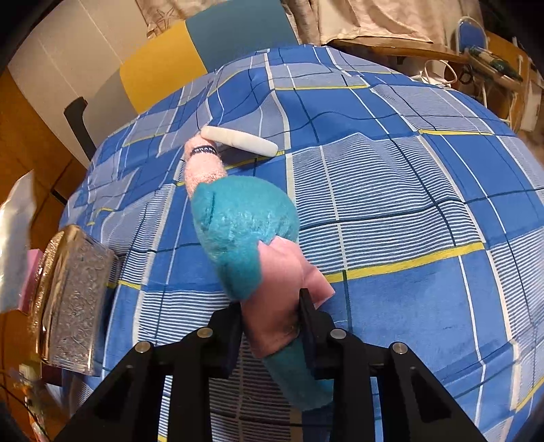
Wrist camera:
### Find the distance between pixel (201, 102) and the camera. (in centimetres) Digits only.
43.5

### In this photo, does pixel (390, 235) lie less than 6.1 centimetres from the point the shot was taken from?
no

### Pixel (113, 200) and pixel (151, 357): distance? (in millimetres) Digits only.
427

